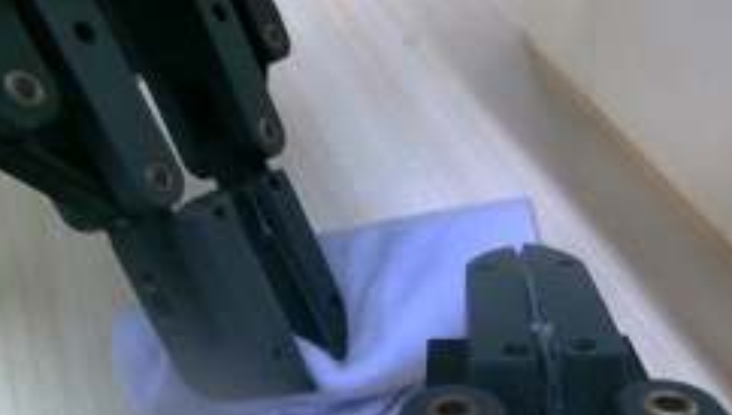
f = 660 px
| pixel (77, 125) observed depth | 0.105 m. |
| closest between pixel (77, 349) and pixel (158, 40) | Pixel (158, 40). |
| camera-to-pixel (98, 65) distance | 0.104 m. |
| estimated depth of pixel (666, 107) | 0.154 m. |
| distance from pixel (77, 349) to pixel (98, 65) | 0.098 m. |
| Euclidean pixel (618, 65)–pixel (158, 40) | 0.110 m. |
